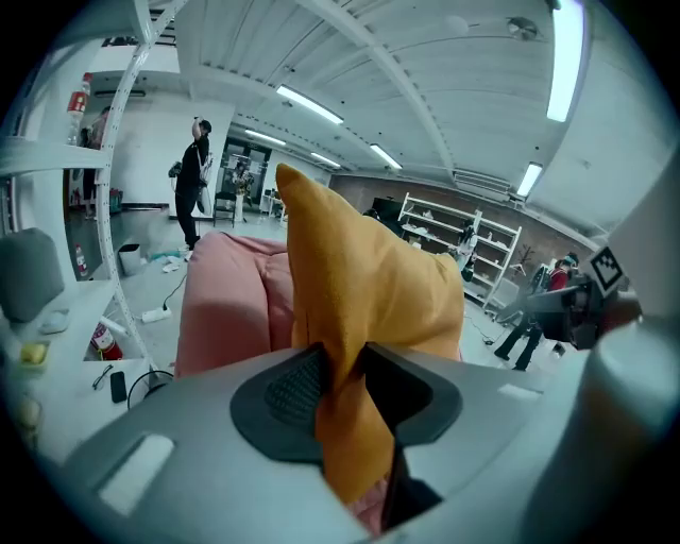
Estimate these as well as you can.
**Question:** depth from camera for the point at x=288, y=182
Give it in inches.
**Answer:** Estimated at 4.1 inches.

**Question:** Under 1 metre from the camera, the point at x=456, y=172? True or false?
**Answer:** false

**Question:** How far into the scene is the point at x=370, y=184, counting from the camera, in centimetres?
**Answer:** Maybe 527.1 centimetres.

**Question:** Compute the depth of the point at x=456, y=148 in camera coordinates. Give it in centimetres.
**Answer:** The point at x=456, y=148 sits about 235.5 centimetres away.

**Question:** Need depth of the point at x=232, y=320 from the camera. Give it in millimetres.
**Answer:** Estimated at 202 millimetres.

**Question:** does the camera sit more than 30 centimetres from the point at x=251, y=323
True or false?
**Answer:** false

